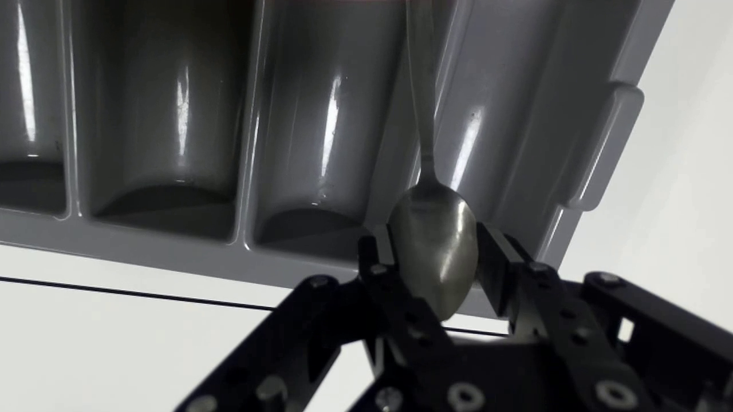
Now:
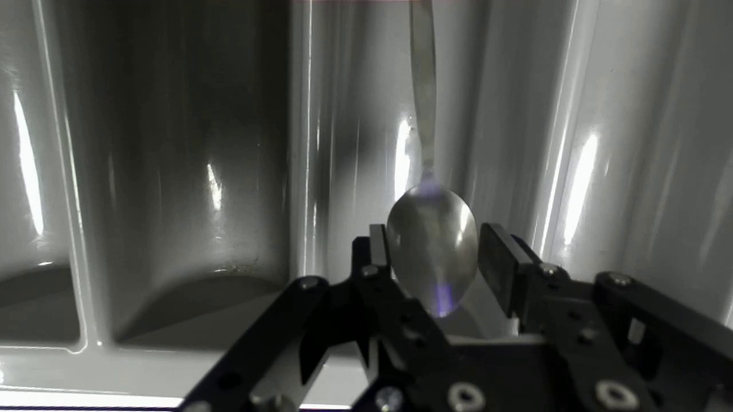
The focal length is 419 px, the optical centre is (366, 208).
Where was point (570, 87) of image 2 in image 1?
[446, 72]
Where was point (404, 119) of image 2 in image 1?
[339, 79]
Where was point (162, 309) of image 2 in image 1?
[130, 202]
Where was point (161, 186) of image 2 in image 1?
[138, 104]
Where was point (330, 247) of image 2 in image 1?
[270, 172]
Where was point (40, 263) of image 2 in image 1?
[27, 154]
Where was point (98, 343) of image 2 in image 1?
[79, 215]
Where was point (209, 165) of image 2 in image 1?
[178, 91]
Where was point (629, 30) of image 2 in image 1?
[514, 36]
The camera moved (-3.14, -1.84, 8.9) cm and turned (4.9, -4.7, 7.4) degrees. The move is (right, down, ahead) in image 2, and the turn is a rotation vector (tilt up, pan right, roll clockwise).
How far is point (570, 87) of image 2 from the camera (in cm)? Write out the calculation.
Same point in image 1: (446, 72)
Lens distortion: small
Corrected for the turn = (446, 72) rotated by (-4.9, 4.7, -7.4) degrees = (464, 97)
Disparity in x = 464 − 570 = -106 px
Pixels from centre = 464 − 366 = 98 px
Depth = (focal length × move right − pixels from centre × move ahead) ÷ disparity = (419 × (-3.14) − 98 × 8.9) ÷ (-106) = (-1315.66 − 872.2) ÷ (-106) = -2187.86 ÷ (-106) = 20.6 cm
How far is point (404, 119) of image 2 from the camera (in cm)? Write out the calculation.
Same point in image 1: (339, 79)
Lens distortion: small
Corrected for the turn = (339, 79) rotated by (-4.9, 4.7, -7.4) degrees = (360, 120)
Disparity in x = 360 − 404 = -44 px
Pixels from centre = 360 − 366 = -6 px
Depth = (focal length × move right − pixels from centre × move ahead) ÷ disparity = (419 × (-3.14) − (-6) × 8.9) ÷ (-44) = (-1315.66 − (-53.4)) ÷ (-44) = -1262.26 ÷ (-44) = 28.7 cm
